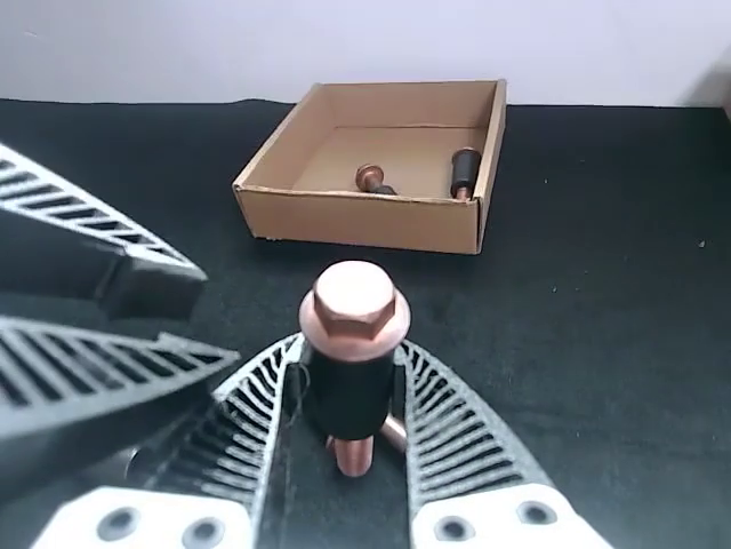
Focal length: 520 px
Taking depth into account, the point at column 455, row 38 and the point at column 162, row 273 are 38.7 centimeters apart.
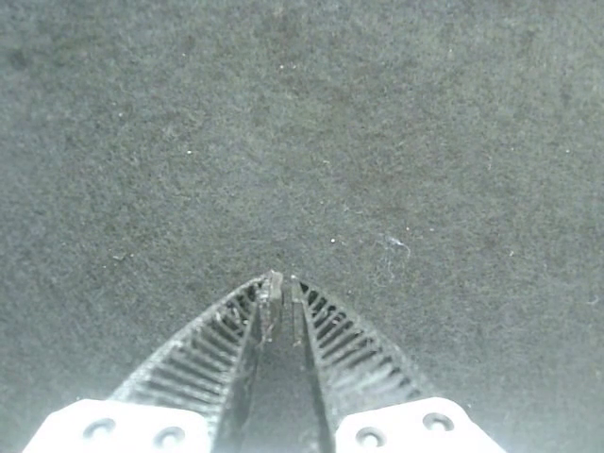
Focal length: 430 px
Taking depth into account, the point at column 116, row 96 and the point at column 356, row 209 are 10.1 centimeters apart.
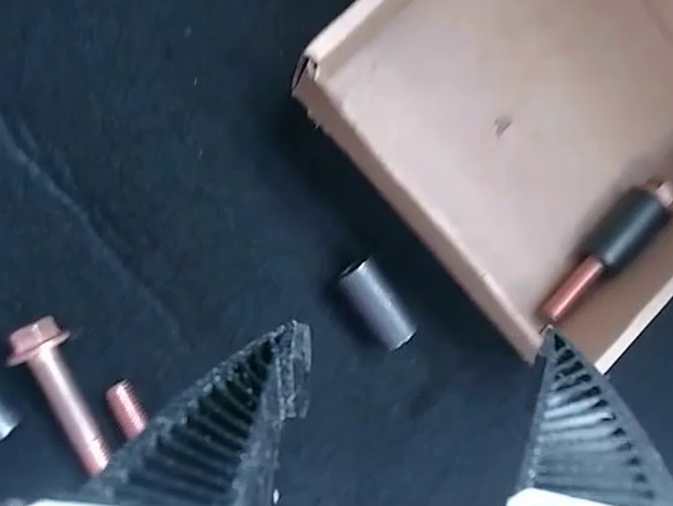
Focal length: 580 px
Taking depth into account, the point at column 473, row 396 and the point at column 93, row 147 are 19.4 centimeters apart.
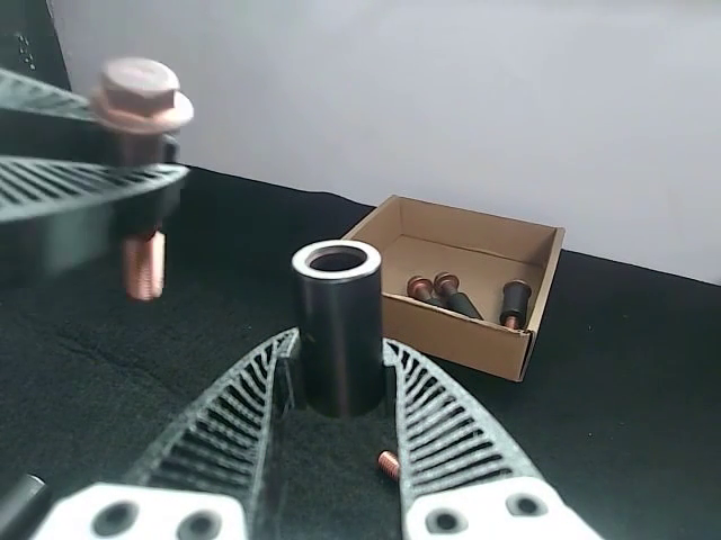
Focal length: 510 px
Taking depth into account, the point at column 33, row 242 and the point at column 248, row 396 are 5.0 centimeters apart.
